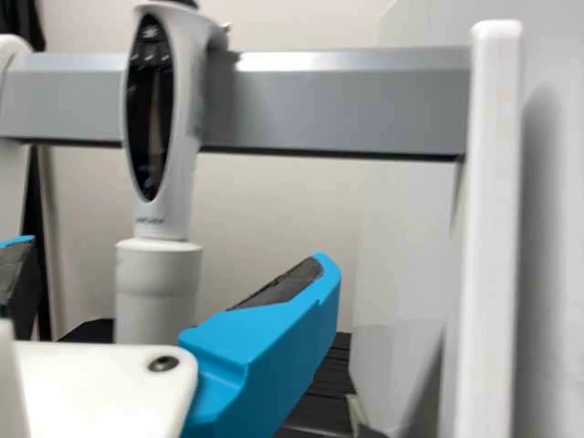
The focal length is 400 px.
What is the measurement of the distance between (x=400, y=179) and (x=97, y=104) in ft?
0.78

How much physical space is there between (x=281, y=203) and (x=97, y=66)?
0.68 metres

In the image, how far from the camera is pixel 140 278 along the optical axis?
165 mm

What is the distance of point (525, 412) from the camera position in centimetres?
19.5

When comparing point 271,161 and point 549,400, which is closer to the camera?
point 549,400

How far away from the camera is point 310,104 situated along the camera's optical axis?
188 millimetres

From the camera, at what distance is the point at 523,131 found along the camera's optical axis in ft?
0.66

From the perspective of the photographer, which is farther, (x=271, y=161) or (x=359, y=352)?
(x=271, y=161)

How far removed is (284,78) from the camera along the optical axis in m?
0.19

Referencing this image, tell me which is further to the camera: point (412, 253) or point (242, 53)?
point (412, 253)

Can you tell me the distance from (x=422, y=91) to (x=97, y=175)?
1.00 metres

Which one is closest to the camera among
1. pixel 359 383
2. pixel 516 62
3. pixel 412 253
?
pixel 516 62

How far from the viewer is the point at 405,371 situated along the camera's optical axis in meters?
0.32

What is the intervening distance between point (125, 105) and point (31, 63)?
102 millimetres

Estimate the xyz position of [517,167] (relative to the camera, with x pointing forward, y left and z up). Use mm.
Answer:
(162, -91, 21)

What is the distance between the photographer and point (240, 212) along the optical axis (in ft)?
3.00

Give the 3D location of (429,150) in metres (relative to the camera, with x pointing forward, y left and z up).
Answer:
(0.175, -0.060, 0.031)

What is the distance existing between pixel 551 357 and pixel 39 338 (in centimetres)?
121.6

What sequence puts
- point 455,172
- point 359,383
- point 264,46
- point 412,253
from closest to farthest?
point 455,172, point 412,253, point 359,383, point 264,46

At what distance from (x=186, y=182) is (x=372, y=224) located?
0.927 ft

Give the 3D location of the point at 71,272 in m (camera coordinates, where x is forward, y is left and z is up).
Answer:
(1.083, 0.592, -0.142)

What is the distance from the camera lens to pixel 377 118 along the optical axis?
181 millimetres

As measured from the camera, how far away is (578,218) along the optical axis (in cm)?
16.6
